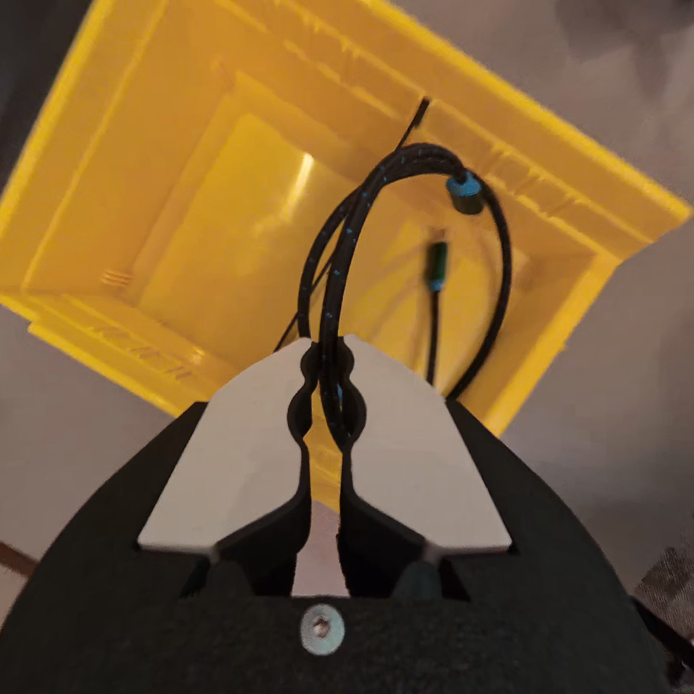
The spot at pixel (495, 8) appears at a camera distance of 11.0 in.
Of the spot at pixel (453, 409) and the spot at pixel (544, 218), the one with the larger depth is the spot at pixel (544, 218).
Relative to the camera, the spot at pixel (126, 251) sits at a depth of 10.2 in.
The estimated depth of the spot at pixel (68, 672) from the camera is 1.6 in.
